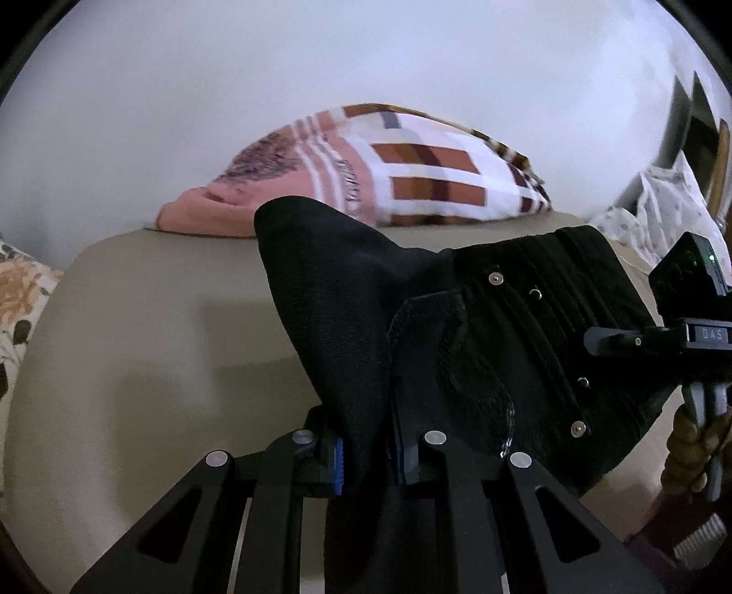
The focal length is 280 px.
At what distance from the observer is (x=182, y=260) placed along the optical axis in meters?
0.317

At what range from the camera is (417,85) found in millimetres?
396

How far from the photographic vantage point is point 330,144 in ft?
1.213

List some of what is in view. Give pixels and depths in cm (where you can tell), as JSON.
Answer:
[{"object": "black pants", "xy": [503, 329]}, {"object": "patterned pillow", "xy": [412, 169], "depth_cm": 34.1}, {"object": "beige bed", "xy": [137, 343], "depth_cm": 22.6}]

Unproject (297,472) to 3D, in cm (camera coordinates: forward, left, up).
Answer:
(6.7, 1.9, -4.6)

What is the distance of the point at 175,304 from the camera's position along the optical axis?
0.267m

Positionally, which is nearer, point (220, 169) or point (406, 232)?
point (406, 232)

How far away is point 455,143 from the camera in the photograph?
1.293 feet

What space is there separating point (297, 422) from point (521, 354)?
168 millimetres

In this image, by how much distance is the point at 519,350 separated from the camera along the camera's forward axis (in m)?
0.139

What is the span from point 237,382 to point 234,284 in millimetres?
125

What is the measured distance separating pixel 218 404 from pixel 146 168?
48.3 centimetres

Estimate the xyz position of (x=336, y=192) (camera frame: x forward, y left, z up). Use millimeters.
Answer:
(321, 36, 141)

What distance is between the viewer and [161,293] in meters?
0.275

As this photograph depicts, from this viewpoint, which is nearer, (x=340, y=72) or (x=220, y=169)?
(x=340, y=72)

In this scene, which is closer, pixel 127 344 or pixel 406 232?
pixel 127 344

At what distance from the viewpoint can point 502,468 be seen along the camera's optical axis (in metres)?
0.065

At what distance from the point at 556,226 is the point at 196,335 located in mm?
673
